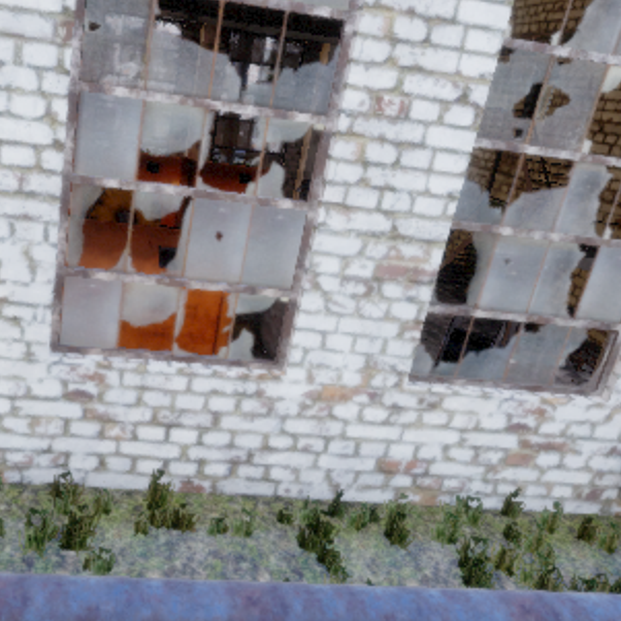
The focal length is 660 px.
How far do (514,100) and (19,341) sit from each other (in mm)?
18735

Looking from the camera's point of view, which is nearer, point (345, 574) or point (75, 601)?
point (75, 601)

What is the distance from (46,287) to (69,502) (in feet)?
8.37

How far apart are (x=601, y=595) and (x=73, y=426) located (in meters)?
5.69

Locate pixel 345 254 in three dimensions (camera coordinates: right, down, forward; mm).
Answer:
(340, -641, 7959)

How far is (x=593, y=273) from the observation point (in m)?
18.1

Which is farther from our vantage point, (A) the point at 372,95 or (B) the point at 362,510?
(B) the point at 362,510

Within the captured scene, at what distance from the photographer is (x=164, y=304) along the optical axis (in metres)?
10.5

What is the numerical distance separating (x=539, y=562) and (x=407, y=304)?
3650mm

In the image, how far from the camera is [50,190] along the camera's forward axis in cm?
671

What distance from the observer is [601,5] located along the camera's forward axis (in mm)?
18884

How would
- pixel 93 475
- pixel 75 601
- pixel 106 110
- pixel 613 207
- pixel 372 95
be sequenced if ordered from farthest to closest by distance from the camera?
pixel 106 110 > pixel 613 207 > pixel 93 475 > pixel 372 95 > pixel 75 601

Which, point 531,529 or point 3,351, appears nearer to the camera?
point 3,351

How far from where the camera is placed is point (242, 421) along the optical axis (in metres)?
8.35

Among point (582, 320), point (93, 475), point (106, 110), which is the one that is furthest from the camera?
point (106, 110)

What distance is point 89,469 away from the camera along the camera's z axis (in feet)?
26.2

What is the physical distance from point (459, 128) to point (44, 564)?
6.59 metres

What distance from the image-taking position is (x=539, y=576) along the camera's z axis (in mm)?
8365

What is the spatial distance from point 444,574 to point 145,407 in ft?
13.4

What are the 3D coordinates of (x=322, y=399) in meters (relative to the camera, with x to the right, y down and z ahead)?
(0.09, 1.14, 8.56)

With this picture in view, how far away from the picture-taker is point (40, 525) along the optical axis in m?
6.71

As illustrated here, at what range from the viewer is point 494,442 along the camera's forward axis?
9.53 metres

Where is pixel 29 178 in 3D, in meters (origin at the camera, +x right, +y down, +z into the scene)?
(-2.99, -1.40, 6.61)
